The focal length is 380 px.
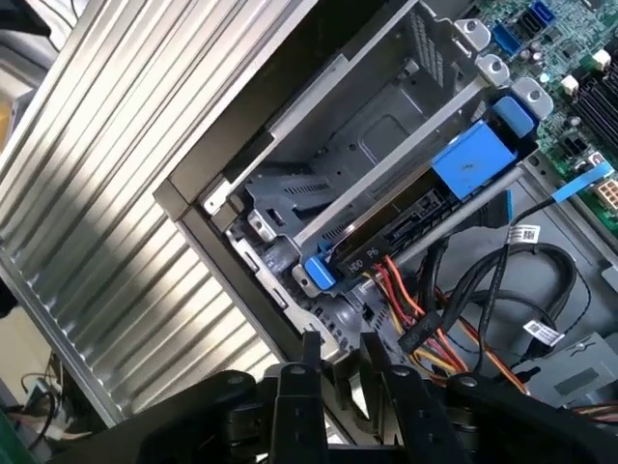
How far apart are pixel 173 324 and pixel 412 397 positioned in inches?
15.06

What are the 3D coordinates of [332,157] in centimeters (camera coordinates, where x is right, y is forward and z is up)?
(2.0, 33.3, 6.9)

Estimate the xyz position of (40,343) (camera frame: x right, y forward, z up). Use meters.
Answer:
(-1.238, 1.731, -0.492)

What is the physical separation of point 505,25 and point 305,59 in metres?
0.19

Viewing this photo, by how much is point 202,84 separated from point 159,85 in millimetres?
50

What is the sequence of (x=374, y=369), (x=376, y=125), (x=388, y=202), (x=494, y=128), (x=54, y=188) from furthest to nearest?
(x=54, y=188) → (x=376, y=125) → (x=388, y=202) → (x=494, y=128) → (x=374, y=369)

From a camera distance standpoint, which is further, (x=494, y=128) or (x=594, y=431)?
(x=494, y=128)

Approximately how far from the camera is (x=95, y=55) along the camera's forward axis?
40.3cm

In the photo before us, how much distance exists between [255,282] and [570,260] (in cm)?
24.0

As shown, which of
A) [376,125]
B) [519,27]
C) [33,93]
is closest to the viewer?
[519,27]

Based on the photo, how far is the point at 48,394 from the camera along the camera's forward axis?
1.71 metres

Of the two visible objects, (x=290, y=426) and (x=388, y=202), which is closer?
(x=290, y=426)

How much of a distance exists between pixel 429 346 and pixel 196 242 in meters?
0.12

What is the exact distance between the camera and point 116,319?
460 millimetres

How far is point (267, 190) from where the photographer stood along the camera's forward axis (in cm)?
21.2

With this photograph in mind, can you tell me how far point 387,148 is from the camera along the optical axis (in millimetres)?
318

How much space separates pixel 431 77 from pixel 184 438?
0.29m

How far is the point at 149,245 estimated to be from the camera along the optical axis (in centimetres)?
41.9

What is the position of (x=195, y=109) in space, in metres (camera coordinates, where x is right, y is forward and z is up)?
(-0.112, 0.373, 0.124)

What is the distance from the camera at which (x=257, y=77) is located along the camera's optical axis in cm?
16.3

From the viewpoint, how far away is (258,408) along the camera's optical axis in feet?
0.33

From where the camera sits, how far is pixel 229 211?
185 millimetres

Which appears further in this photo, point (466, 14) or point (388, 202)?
point (466, 14)
